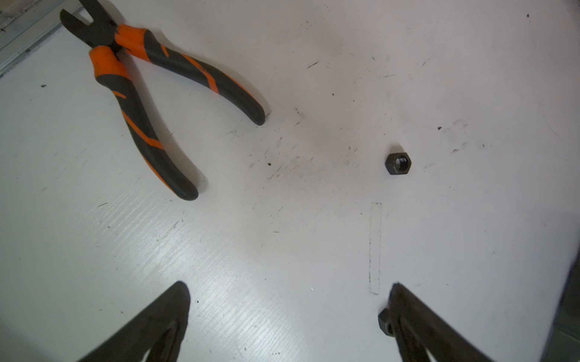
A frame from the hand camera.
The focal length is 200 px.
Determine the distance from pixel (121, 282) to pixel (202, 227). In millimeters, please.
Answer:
73 mm
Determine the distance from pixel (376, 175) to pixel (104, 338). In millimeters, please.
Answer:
272 mm
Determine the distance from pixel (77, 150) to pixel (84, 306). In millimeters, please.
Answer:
115 mm
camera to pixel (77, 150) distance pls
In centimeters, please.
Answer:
15.5 cm
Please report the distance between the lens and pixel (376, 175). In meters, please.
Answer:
0.208 m
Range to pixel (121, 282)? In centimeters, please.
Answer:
16.4 cm
